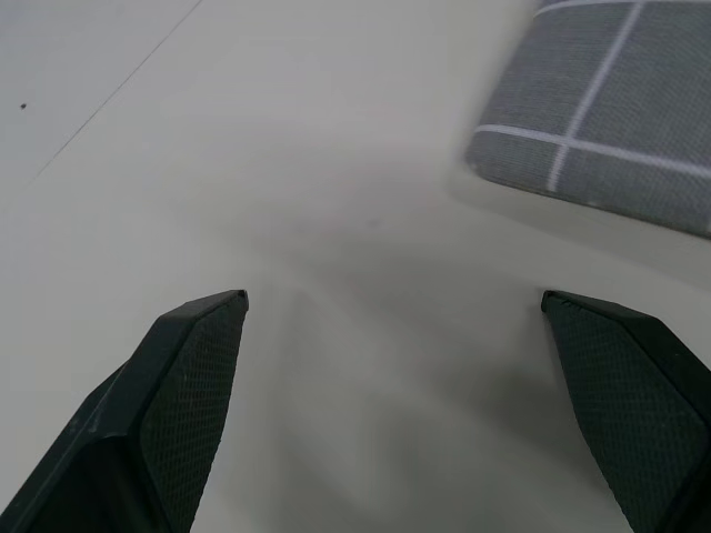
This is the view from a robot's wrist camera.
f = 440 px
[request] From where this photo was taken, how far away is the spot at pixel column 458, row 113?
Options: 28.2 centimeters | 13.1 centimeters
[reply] 13.1 centimeters
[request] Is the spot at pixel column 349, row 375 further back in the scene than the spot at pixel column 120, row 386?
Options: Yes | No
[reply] Yes
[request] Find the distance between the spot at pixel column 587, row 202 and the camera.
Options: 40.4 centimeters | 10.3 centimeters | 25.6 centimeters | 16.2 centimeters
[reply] 10.3 centimeters
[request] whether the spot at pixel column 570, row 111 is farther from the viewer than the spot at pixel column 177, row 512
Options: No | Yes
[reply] Yes
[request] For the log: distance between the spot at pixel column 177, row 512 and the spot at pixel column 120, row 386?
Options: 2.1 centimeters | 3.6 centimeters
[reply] 2.1 centimeters
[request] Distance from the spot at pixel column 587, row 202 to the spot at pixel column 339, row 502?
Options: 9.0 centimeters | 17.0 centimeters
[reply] 9.0 centimeters
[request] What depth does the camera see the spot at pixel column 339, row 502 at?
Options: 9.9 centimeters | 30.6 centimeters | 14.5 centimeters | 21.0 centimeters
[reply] 9.9 centimeters
